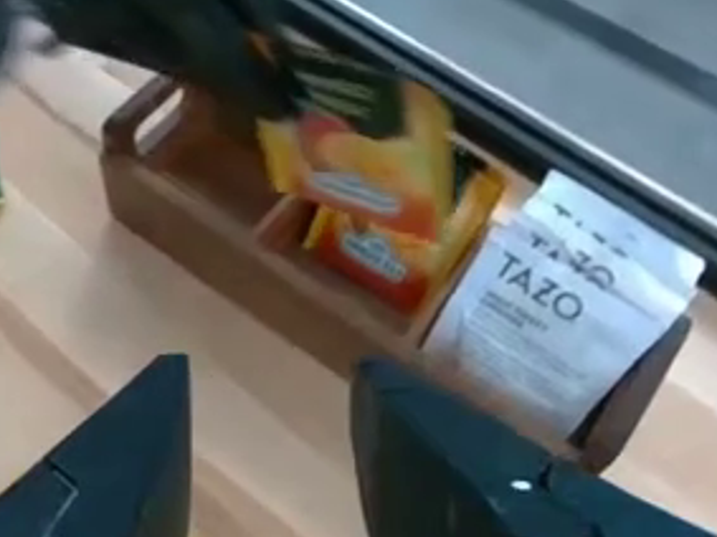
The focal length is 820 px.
> How far into the scene is the point at [548, 145], counting from the camera? A rough figure will do. Reply in plain English.
The range from the camera to the point at [548, 145] is 44 centimetres.
> 100 centimetres — is the point at [421, 31] closer than that to the camera?
no
> The point at [535, 386] is it farther from camera than the point at [82, 485]?
yes
